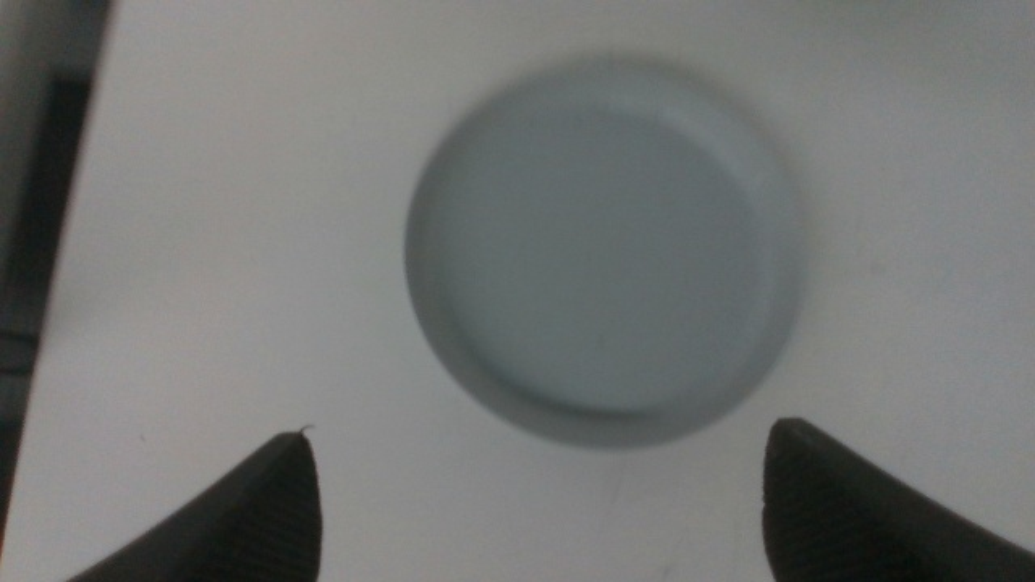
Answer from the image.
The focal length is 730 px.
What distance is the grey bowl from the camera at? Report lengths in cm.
about 34.0cm
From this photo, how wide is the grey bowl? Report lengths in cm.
about 18.6cm
